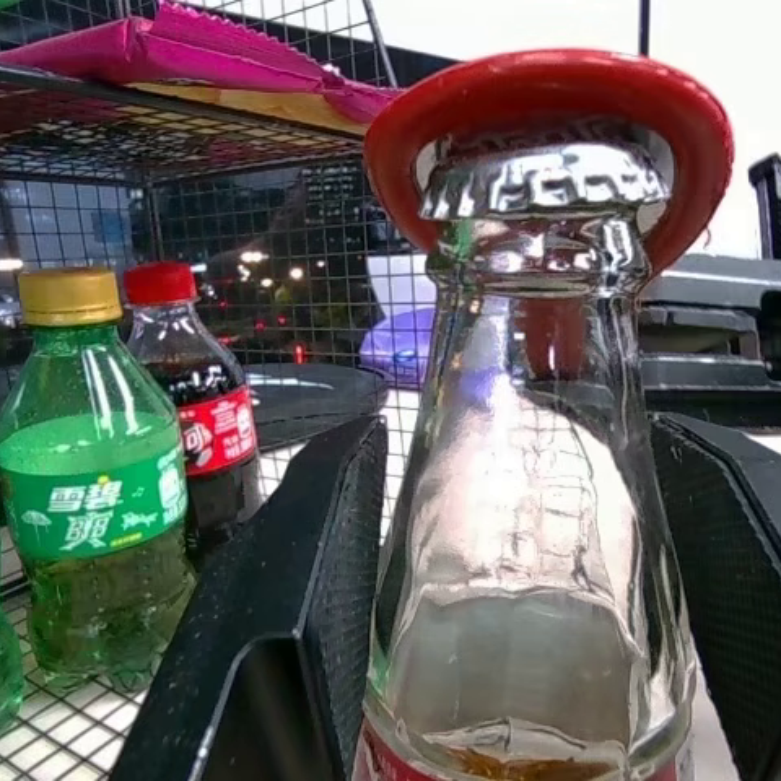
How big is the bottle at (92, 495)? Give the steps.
Real span ≈ 16.0 cm
Edges: (66, 269), (115, 689)
Span in the image = sqrt((115 - 66)^2 + (689 - 269)^2) = 423 px
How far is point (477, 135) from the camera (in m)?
0.082
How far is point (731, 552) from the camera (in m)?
0.074
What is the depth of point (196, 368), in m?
0.285
